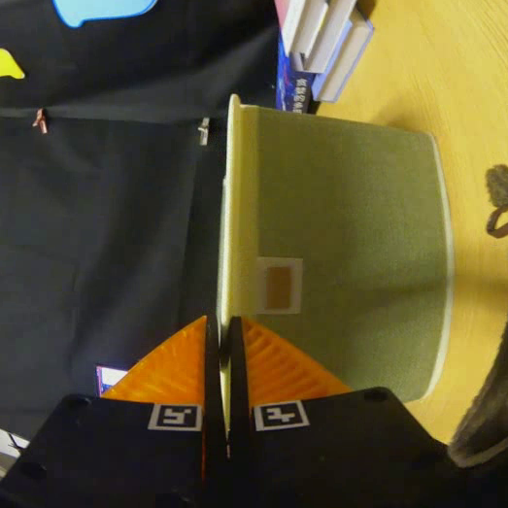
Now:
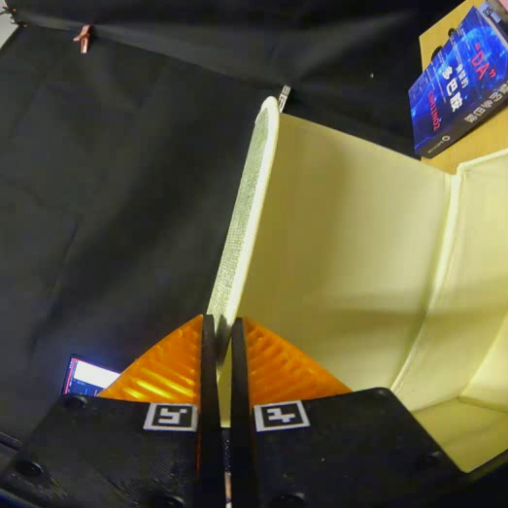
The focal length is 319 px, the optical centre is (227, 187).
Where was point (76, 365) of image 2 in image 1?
[101, 372]
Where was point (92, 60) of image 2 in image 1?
[53, 138]
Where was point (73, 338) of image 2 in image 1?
[98, 351]
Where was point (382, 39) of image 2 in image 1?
[264, 58]
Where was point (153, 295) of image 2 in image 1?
[151, 309]
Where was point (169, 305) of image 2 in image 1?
[165, 314]
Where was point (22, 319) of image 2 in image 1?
[58, 350]
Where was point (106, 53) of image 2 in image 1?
[61, 130]
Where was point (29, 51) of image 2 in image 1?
[2, 141]
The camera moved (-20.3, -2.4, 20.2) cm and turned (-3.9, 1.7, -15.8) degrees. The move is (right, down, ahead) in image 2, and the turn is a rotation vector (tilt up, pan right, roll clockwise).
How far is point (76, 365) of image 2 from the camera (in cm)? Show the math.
Same point in image 1: (101, 372)
Lens distortion: too large to triangulate
Estimated depth ≈ 64.6 cm
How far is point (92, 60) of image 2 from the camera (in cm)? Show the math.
Same point in image 1: (53, 138)
Lens distortion: too large to triangulate
Estimated depth ≈ 93.7 cm
